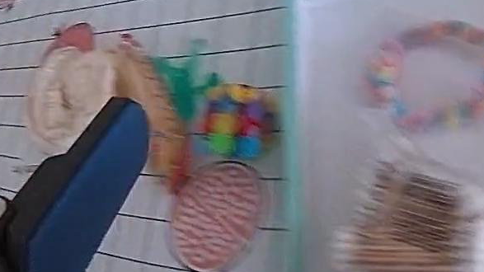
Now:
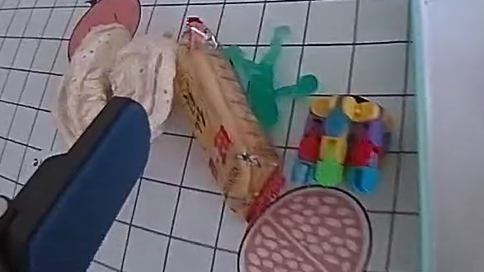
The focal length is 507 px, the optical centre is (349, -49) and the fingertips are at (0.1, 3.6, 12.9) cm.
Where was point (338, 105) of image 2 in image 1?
[227, 93]
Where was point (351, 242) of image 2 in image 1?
[249, 204]
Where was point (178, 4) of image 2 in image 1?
[123, 30]
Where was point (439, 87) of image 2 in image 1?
[315, 77]
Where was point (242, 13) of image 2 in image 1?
[170, 32]
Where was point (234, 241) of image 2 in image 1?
[163, 211]
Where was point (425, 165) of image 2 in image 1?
[294, 139]
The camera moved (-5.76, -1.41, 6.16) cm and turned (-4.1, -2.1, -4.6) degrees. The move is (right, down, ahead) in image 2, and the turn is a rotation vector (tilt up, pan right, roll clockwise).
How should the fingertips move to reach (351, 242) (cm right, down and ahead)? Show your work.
Same point in image 1: (249, 204)
Lens distortion: too large to triangulate
Depth by eye ≈ 20.6 cm
Right of the camera ≈ 0.1 cm
Down from the camera ≈ 13.4 cm
Offset = (right, down, depth) − fingertips = (0.1, 13.4, 20.6) − (0.1, 3.6, 12.9) = (0.0, 9.8, 7.7) cm
Is that point where the fingertips would close? no
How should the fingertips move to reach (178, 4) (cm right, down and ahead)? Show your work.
Same point in image 1: (123, 30)
Lens distortion: too large to triangulate
Depth by eye ≈ 32.8 cm
Right of the camera ≈ -11.6 cm
Down from the camera ≈ 3.6 cm
Offset = (right, down, depth) − fingertips = (-11.6, 3.6, 32.8) − (0.1, 3.6, 12.9) = (-11.7, 0.0, 19.9) cm
Is that point where the fingertips would close? no
